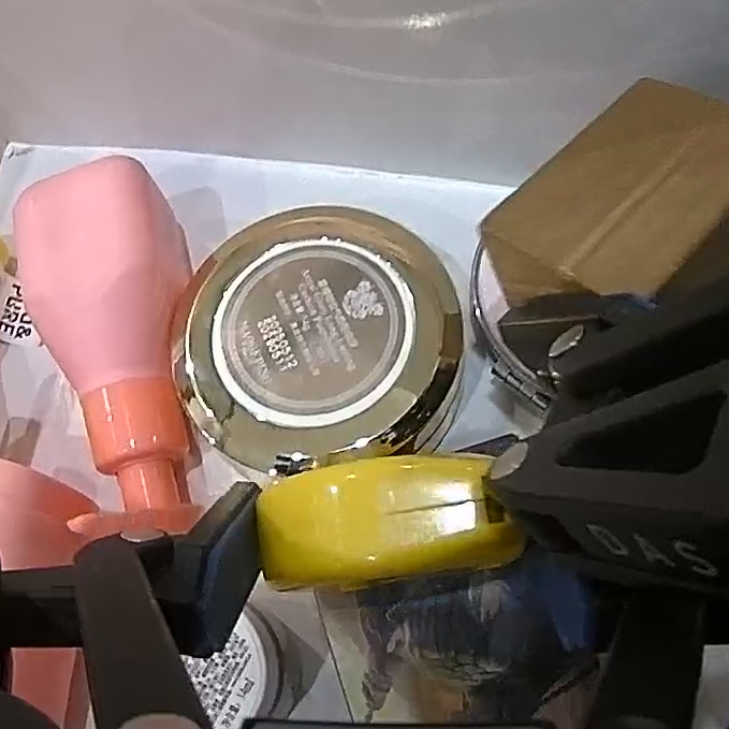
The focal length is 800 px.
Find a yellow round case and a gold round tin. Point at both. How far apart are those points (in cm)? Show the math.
Yellow round case: pixel (384, 524), depth ≈ 12.4 cm
Gold round tin: pixel (325, 336), depth ≈ 19.3 cm
Difference across the image ≈ 3.2 cm
Depth difference = 19.3 - 12.4 = 6.9 cm
Total distance = √(difference across the image² + depth difference²) = √(3.2² + 6.9²) = 7.6 cm
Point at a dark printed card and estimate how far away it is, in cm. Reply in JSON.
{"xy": [460, 647], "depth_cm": 16.3}
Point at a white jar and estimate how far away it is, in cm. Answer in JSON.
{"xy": [245, 669], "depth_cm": 15.6}
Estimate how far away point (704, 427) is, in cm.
8.2
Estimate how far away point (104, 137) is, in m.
0.255
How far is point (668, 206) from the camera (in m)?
0.145
